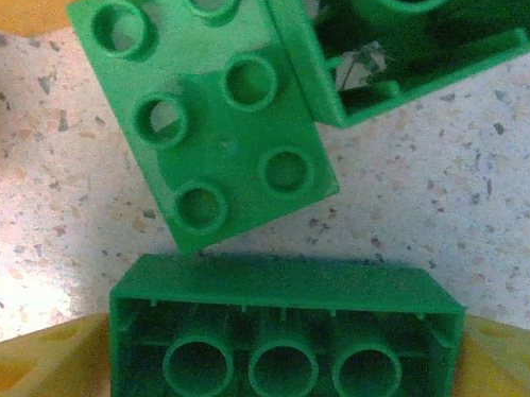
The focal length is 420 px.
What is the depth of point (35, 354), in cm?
7.1
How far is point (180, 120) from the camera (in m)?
0.072
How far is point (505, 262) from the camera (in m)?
0.098
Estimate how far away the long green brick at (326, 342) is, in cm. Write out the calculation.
Real size ≈ 6.3 cm
Edges: (110, 342), (461, 342)
Apparent size = 461 - 110 = 351 px
Depth = focal length · real size / apparent size = 420 · 6.3 / 351 = 7.5 cm
